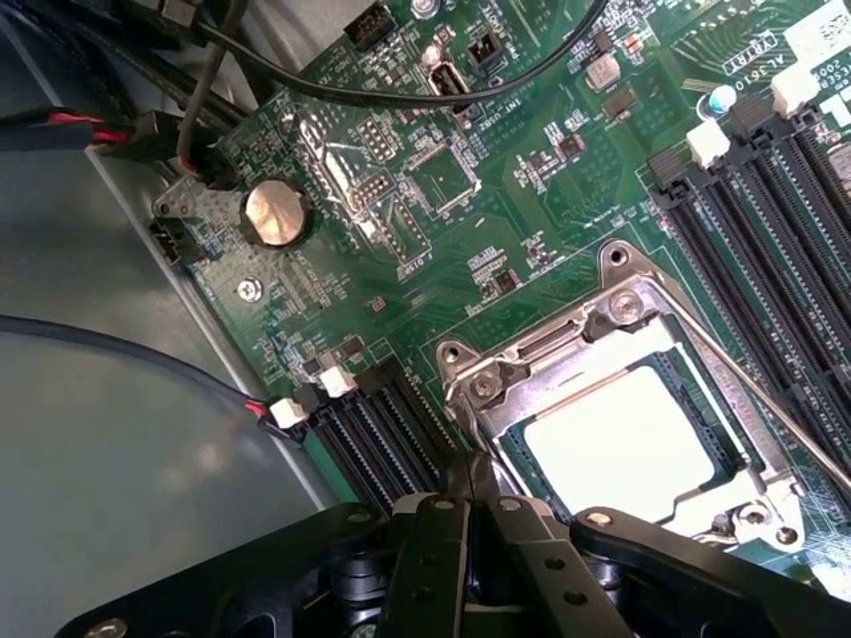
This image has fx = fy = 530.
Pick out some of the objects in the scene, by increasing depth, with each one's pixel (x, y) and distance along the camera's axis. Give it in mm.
- black cable: [354, 97]; 126 mm
- black cable: [79, 136]; 127 mm
- black RAM slot: [835, 223]; 129 mm
- black RAM slot: [770, 194]; 132 mm
- black RAM slot: [743, 238]; 135 mm
- black RAM slot: [697, 241]; 138 mm
- black cable: [186, 129]; 138 mm
- green motherboard: [475, 226]; 154 mm
- black cable: [251, 402]; 167 mm
- black cable: [221, 114]; 174 mm
- black RAM slot: [366, 487]; 175 mm

